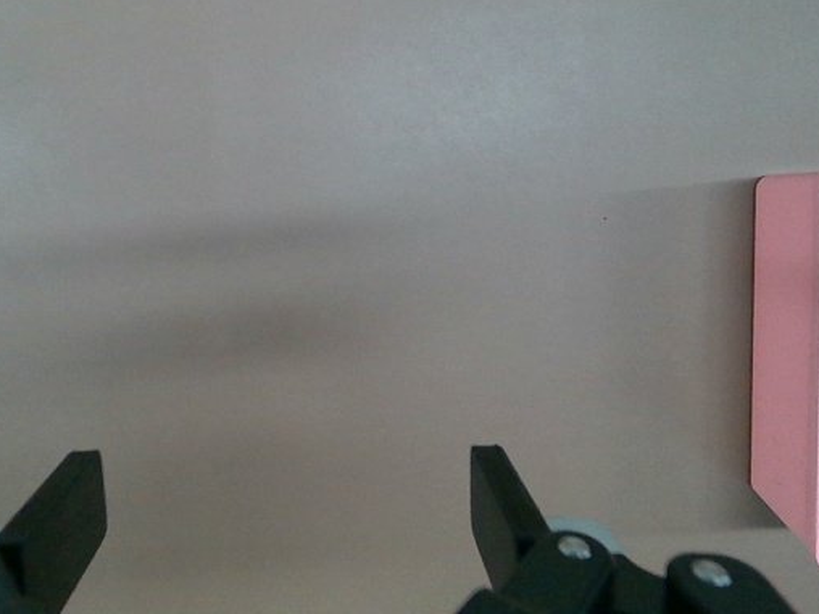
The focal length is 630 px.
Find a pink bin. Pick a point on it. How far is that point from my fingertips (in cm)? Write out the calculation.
Where the fingertips would meet: at (290, 456), depth: about 16.4 cm
Pink bin: at (798, 231), depth: about 49.5 cm
Ahead = object depth - fingertip depth = 49.5 - 16.4 = 33.1 cm
Right of the fingertips: about 38.5 cm
Down from the fingertips: about -5.9 cm
Distance = sqrt(ahead^2 + right^2 + down^2) = sqrt(33.1^2 + 38.5^2 + (-5.9)^2) = 51.1 cm
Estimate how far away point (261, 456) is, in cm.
61.4
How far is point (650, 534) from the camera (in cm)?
59.9
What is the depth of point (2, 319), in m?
0.61
